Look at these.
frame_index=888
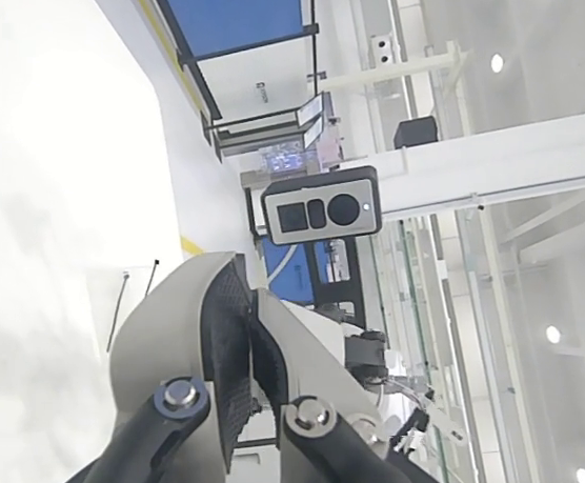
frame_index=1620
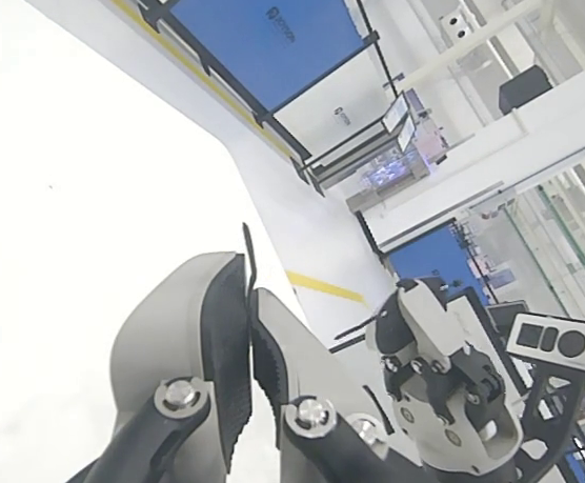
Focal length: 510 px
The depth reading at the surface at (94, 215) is 1.2 feet.
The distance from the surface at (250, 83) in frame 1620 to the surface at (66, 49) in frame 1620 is 8.4 feet.
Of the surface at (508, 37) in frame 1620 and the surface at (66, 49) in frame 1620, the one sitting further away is the surface at (508, 37) in frame 1620.
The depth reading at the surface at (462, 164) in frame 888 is 10.7 feet.
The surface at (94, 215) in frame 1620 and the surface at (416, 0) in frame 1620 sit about 16.3 feet from each other.
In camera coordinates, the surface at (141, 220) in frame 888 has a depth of 1.9 feet.
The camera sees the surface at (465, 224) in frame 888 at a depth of 15.6 feet.
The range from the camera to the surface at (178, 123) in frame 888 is 9.5 feet.
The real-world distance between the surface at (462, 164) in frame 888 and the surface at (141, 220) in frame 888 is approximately 9.9 feet.
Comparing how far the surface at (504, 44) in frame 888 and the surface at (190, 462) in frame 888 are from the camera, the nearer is the surface at (190, 462) in frame 888.
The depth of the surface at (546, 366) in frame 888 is 14.2 feet.
